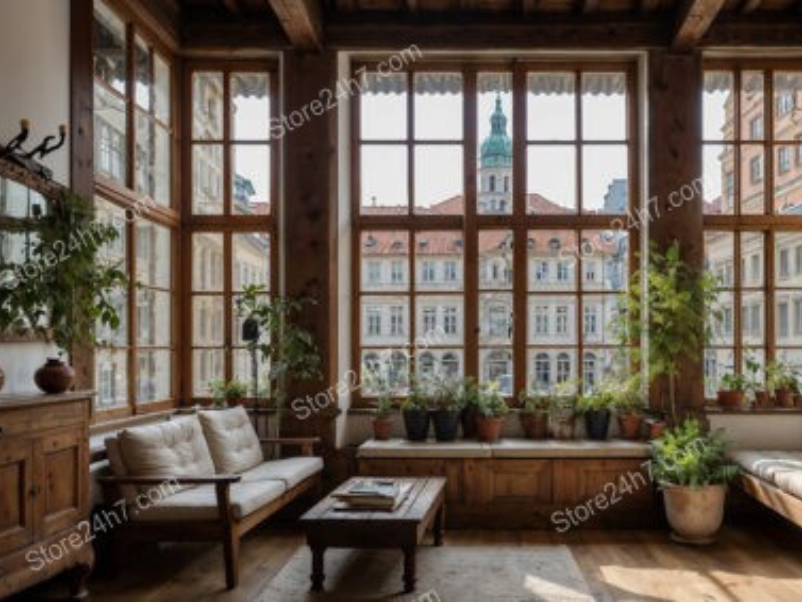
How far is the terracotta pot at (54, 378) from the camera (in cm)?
363.3
